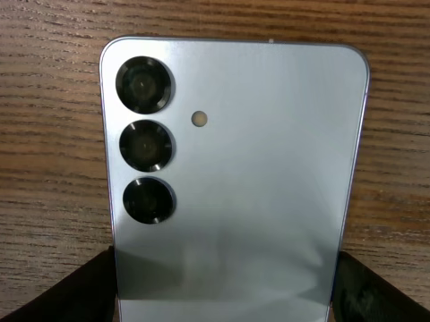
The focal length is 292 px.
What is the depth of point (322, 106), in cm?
7.8
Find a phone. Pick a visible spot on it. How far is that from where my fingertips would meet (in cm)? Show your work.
Where the fingertips would meet: at (225, 266), depth ≈ 9.5 cm
Phone: at (237, 161), depth ≈ 8.1 cm
Ahead = object depth - fingertip depth = 8.1 - 9.5 = -1.4 cm
Right of the fingertips ≈ 0.4 cm
Down from the fingertips ≈ -3.4 cm
Total distance = √(ahead² + right² + down²) = √((-1.4)² + 0.4² + (-3.4)²) = 3.7 cm
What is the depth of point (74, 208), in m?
0.095
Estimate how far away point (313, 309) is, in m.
0.095
